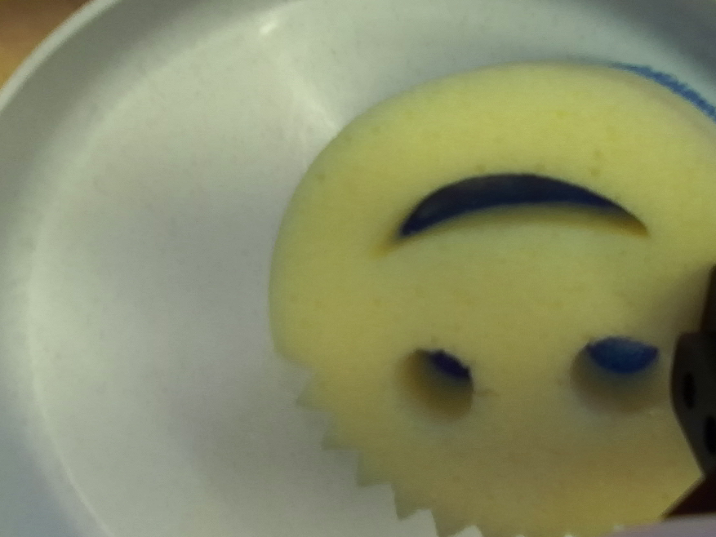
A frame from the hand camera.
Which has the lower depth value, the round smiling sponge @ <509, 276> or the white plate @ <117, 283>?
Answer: The round smiling sponge.
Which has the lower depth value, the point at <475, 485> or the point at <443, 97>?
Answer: The point at <443, 97>.
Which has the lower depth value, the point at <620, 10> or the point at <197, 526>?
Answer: The point at <620, 10>.
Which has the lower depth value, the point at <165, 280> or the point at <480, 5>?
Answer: The point at <480, 5>.
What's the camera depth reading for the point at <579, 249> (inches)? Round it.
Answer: 6 in.
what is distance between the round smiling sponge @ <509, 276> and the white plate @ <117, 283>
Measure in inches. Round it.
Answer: 5 in.
